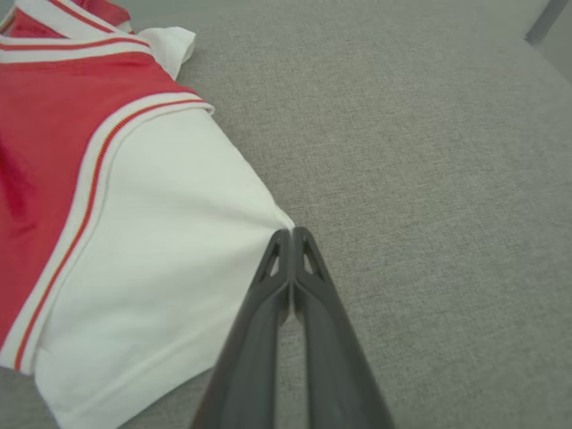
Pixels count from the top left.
1. Does pixel [102, 367] sit beyond the 6.2 cm mark from the camera? (yes/no)
Yes.
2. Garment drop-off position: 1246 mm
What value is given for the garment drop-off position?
The garment drop-off position is given as 1246 mm.
3. Is the camera closer to pixel [145, 163] than to pixel [435, 98]? (yes/no)
Yes.
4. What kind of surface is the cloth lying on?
A grey fabric surface.
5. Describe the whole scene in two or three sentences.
A red and white garment with striped trim lies on a plain grey fabric surface. A dark two-fingered gripper reaches in from the bottom, its tips together at the edge of the white part of the cloth.
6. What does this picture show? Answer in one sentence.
A dark gripper is at the edge of a red and white piece of clothing on a grey surface.
7. please estimate depth for the point at [161, 249]
(in centimetres) No need to be exact.
Approx. 14 cm.
